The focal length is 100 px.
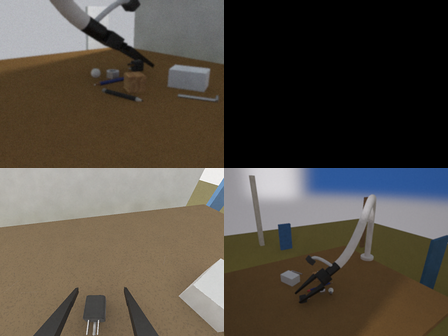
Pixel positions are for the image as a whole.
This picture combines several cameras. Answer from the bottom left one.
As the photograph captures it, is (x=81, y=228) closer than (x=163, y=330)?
No

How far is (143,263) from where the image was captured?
0.21 m

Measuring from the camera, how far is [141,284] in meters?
0.18

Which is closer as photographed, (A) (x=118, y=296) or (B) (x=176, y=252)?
(A) (x=118, y=296)

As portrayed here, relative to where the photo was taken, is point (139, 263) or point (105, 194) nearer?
point (139, 263)

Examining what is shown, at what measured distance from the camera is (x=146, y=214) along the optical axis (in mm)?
359

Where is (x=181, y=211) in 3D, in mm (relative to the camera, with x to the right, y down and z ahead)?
(254, -146, 363)

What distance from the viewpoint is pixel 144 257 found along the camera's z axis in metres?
0.22

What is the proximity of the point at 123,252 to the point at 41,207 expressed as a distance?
377mm

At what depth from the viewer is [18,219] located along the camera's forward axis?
0.40 m

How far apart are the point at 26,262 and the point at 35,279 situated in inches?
2.31

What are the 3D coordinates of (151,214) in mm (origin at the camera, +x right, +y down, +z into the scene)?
(141, -133, 356)

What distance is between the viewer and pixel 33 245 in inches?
10.19

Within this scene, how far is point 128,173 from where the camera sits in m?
0.36

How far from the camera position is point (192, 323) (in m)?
0.14

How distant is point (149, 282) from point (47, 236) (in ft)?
0.96

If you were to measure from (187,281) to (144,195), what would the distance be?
38.0 cm
